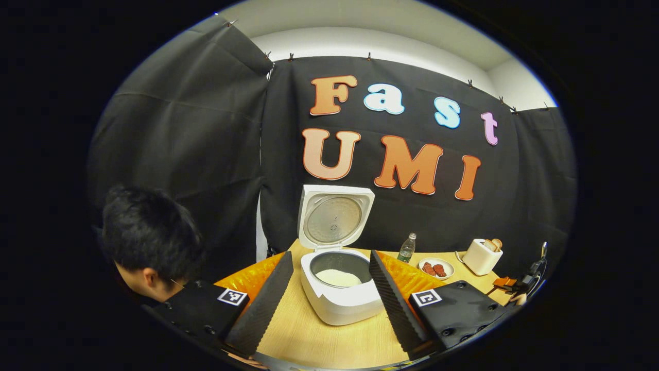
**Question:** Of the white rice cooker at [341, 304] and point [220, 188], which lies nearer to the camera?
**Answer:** white rice cooker at [341, 304]

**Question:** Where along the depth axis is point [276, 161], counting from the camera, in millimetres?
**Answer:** 1009

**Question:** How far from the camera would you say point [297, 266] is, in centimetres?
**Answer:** 63.4

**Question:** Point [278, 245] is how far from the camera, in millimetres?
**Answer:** 1099

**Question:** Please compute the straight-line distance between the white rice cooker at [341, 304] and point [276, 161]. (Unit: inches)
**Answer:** 37.9

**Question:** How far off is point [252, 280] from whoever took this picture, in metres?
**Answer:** 0.088

